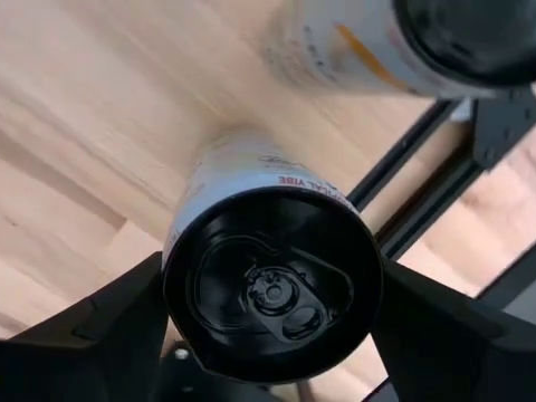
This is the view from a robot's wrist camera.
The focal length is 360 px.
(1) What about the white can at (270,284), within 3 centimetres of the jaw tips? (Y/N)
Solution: Y
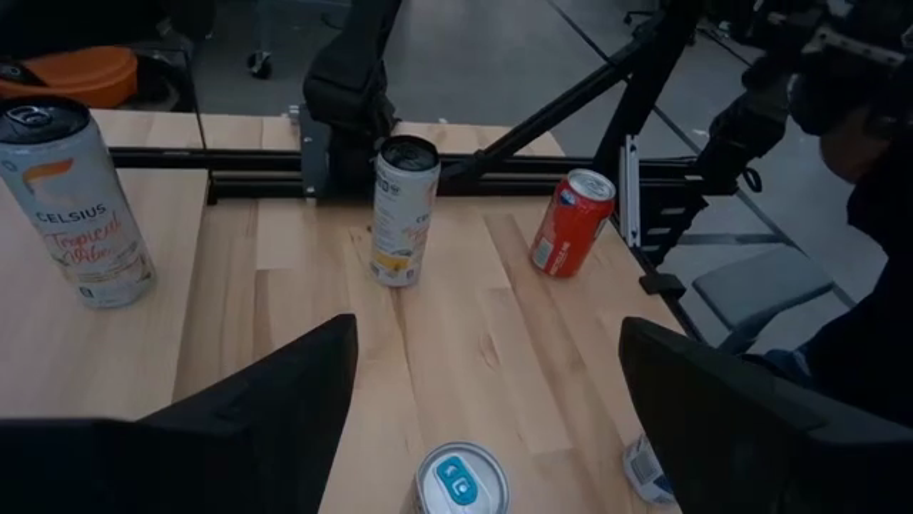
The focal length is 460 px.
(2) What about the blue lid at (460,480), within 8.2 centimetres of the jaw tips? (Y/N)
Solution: N
